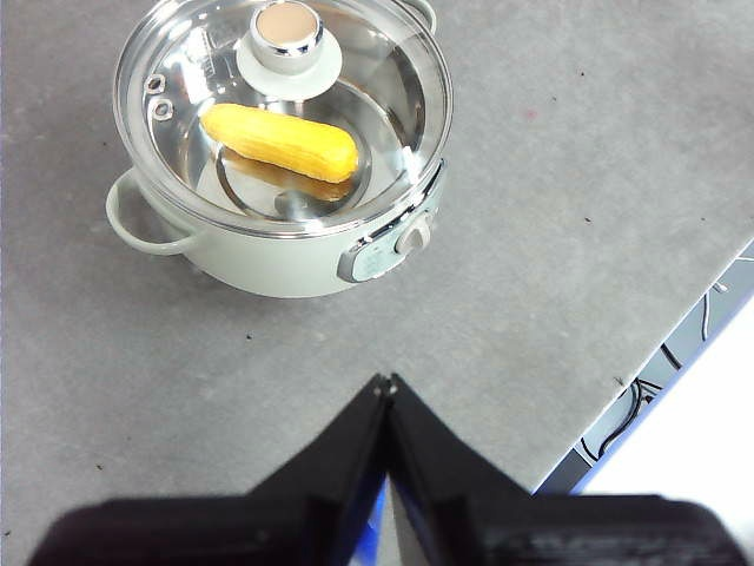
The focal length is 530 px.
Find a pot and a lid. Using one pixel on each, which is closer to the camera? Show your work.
Pot: pixel (284, 255), depth ≈ 37.0 cm
Lid: pixel (389, 72), depth ≈ 45.5 cm
Compare the depths: 37.0 < 45.5
Answer: pot
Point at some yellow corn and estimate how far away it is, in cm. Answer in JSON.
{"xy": [282, 139], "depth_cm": 42.9}
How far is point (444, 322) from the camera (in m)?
0.48
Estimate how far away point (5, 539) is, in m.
0.39
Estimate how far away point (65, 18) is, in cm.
56.1
